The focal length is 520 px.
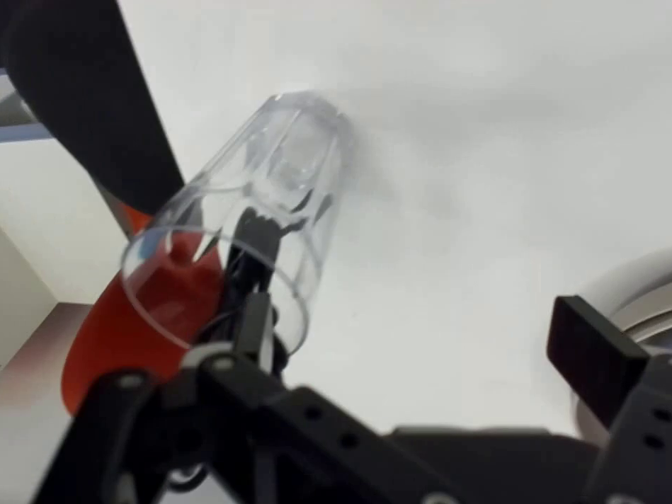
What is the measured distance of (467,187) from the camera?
343mm

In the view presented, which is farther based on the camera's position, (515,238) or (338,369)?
(338,369)

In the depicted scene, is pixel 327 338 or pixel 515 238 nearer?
pixel 515 238

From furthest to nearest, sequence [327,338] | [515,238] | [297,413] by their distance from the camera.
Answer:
[327,338], [515,238], [297,413]

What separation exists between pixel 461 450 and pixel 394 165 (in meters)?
0.270

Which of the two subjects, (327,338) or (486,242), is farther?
(327,338)

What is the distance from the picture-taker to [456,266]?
0.391 metres

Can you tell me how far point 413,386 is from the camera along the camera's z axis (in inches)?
19.90

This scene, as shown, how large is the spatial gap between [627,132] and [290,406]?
279 mm

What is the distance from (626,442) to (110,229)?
3.528 ft

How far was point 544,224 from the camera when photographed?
0.348 m

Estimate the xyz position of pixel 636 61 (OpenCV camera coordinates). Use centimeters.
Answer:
(15.1, -9.7, 27.0)

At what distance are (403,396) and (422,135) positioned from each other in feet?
0.961

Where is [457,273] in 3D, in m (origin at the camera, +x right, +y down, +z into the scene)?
(0.092, 0.016, 0.396)

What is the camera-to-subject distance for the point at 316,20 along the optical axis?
295 millimetres

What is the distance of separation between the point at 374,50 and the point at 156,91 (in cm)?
15.5

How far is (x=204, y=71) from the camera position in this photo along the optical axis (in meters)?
0.332

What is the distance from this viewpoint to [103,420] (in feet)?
0.309

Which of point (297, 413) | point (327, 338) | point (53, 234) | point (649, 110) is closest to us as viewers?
point (297, 413)

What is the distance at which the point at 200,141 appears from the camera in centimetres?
37.1

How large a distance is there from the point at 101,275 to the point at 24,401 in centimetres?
34.3

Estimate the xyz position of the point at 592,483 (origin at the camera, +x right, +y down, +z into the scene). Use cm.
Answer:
(3.6, 3.3, 7.5)

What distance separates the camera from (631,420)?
3.64 inches
